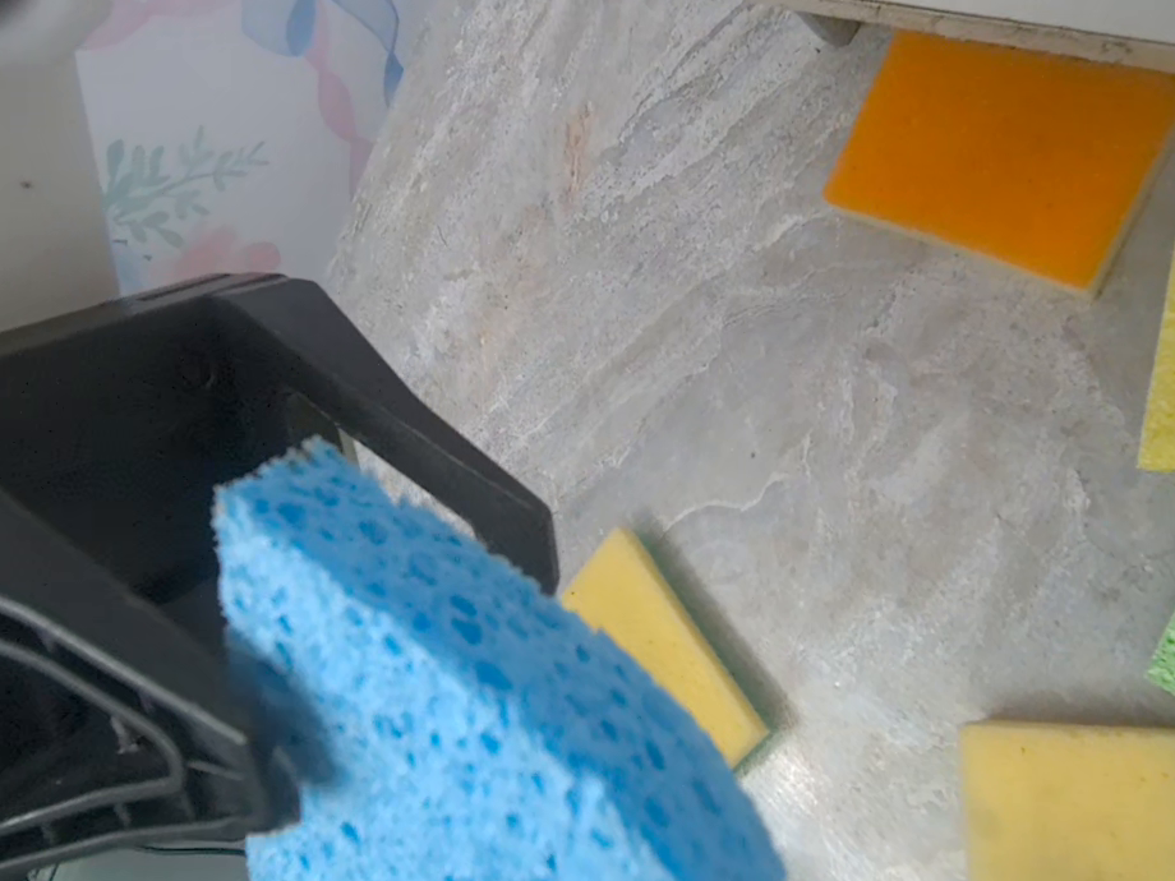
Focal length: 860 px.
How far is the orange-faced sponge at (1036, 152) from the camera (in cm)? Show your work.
Real span ≈ 11.3 cm
Endpoints: (868, 95), (1144, 189)
Span in the image = √((1144 - 868)² + (189 - 95)²) = 292 px
Depth = focal length × real span / span in the image = 860 × 11.3 / 292 = 33.3 cm
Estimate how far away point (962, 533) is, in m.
0.33
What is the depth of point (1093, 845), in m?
0.28
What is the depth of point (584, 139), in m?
0.49
